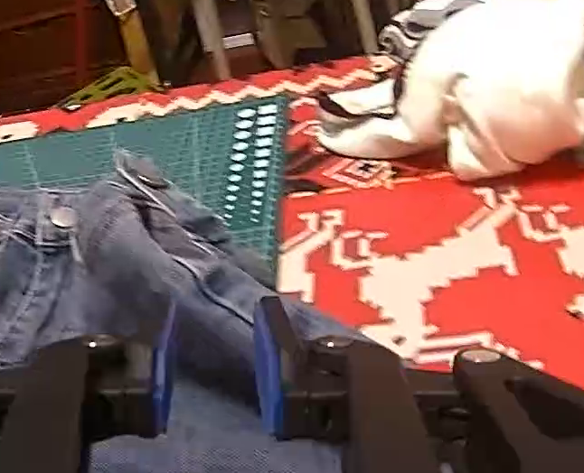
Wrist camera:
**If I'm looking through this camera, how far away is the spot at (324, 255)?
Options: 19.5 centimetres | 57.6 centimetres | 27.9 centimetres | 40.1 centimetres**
40.1 centimetres

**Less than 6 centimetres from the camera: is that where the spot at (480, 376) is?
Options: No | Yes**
No

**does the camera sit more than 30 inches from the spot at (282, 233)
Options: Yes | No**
No

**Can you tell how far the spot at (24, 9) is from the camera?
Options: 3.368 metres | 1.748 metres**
1.748 metres

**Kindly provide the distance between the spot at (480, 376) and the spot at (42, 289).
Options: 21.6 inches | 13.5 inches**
13.5 inches

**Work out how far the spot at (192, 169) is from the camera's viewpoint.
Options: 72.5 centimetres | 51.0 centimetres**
51.0 centimetres

